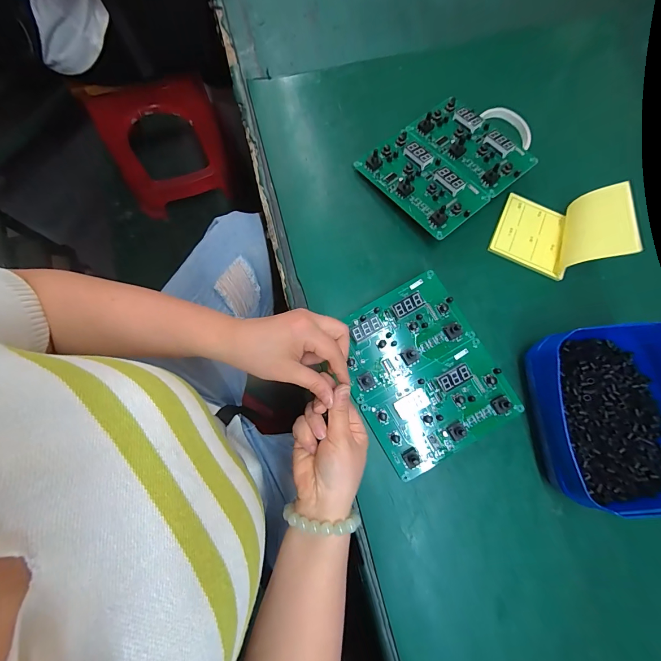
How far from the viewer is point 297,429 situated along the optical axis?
34.9 cm

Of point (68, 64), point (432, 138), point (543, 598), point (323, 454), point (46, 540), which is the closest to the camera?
point (46, 540)

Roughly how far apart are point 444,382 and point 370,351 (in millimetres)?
94

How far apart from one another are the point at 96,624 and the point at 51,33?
0.925m

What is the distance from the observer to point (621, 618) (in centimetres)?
36.9

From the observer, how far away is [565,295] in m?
0.454

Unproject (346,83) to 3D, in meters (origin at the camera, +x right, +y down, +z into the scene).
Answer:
(0.024, -0.378, 0.524)

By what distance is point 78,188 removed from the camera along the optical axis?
116.4cm

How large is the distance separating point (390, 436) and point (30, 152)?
152.2 centimetres

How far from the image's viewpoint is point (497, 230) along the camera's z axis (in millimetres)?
475

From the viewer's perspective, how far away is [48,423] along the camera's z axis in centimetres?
19.1

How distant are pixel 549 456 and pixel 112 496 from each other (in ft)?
1.423

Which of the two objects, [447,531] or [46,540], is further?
[447,531]

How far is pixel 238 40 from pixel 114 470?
0.626m

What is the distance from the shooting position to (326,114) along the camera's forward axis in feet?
1.683

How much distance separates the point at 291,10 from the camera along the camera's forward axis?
1.793ft

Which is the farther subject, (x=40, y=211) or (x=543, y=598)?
(x=40, y=211)

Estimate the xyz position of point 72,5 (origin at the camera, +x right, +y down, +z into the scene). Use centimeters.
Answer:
(-46.7, -58.8, 62.3)

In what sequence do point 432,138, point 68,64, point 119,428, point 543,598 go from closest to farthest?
point 119,428
point 543,598
point 432,138
point 68,64

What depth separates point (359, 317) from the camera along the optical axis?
42.0 cm

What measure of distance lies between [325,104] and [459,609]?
0.684 m

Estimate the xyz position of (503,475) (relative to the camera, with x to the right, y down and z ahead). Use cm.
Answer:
(20.8, 17.6, 40.5)

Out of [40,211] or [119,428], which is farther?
[40,211]
